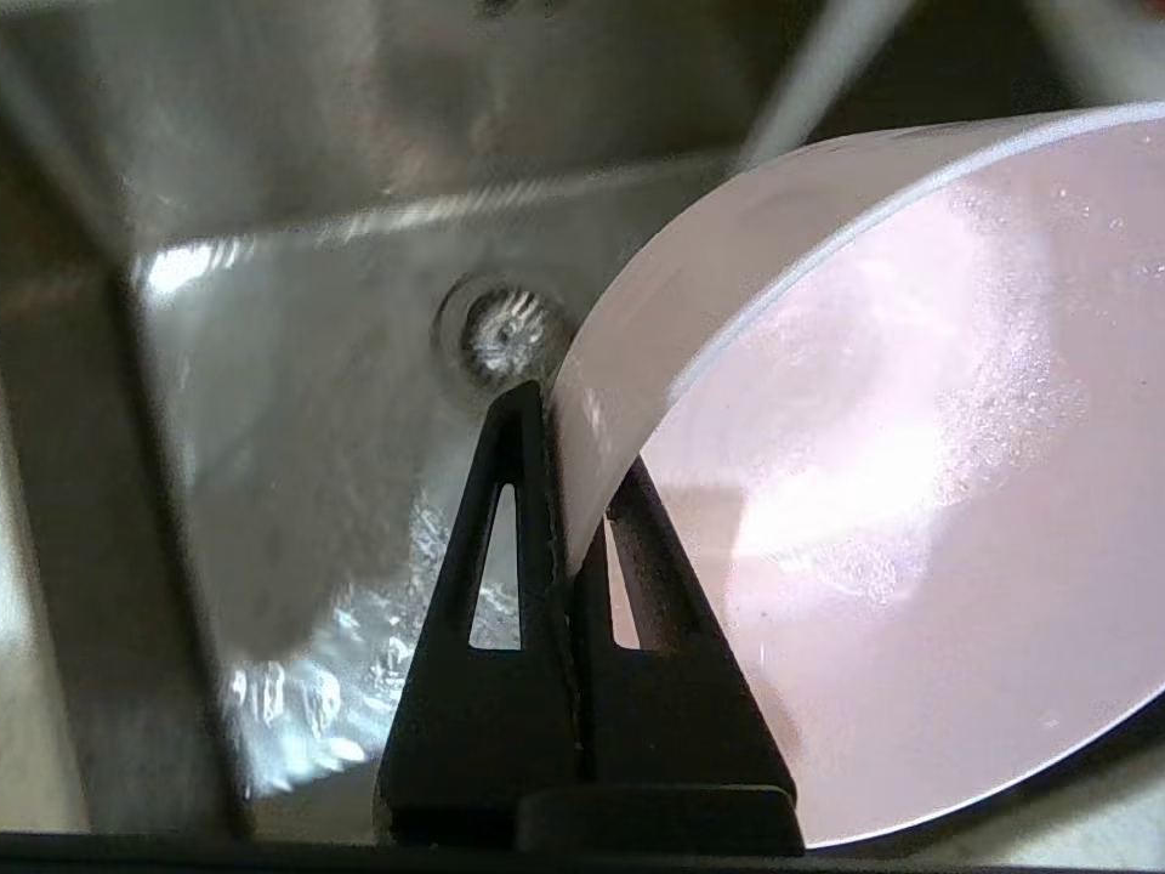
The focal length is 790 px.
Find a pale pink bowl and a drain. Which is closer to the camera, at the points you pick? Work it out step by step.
Pale pink bowl: pixel (922, 329), depth ≈ 16.0 cm
Drain: pixel (501, 323), depth ≈ 53.8 cm
Comparison: 16.0 < 53.8
Answer: pale pink bowl
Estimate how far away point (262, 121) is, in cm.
41.8
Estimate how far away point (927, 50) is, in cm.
45.2
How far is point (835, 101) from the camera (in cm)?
52.1
